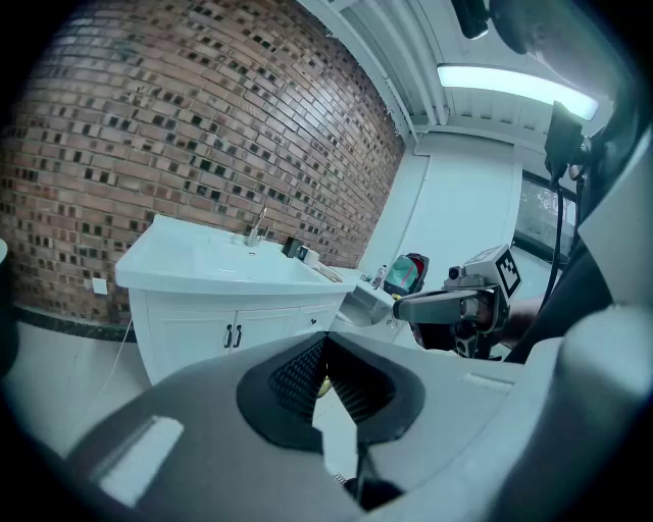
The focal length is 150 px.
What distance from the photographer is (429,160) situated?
1.470 m

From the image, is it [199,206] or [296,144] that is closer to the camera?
[199,206]

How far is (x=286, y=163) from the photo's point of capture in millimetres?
811

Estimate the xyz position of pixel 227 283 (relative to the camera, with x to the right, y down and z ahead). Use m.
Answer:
(-0.280, 0.067, 0.382)

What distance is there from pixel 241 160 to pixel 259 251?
1.632 feet

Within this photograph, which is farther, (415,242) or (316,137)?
(415,242)

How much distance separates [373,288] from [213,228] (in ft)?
3.931

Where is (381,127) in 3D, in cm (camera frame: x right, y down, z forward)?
(52.8, -131.3, 120.8)

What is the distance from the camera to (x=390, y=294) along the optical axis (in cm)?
124.3

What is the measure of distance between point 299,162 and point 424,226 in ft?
4.513

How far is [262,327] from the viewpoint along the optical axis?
59.0 cm

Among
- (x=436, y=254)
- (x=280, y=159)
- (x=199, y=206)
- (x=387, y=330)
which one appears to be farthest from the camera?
(x=436, y=254)

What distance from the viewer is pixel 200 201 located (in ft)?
1.945

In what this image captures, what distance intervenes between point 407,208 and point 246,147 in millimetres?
1638

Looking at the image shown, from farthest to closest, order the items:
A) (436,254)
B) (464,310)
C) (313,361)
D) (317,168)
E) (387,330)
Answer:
(436,254) > (387,330) > (317,168) > (464,310) > (313,361)

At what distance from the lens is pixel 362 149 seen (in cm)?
116.8

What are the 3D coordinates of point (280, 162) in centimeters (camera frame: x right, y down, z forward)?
(-27.5, -56.4, 78.4)

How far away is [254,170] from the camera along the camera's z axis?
0.714 m

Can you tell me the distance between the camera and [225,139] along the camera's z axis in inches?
21.42

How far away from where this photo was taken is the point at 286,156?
790mm

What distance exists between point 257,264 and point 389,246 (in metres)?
1.427

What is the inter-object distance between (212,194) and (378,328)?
140.9 centimetres

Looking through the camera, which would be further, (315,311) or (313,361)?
(315,311)
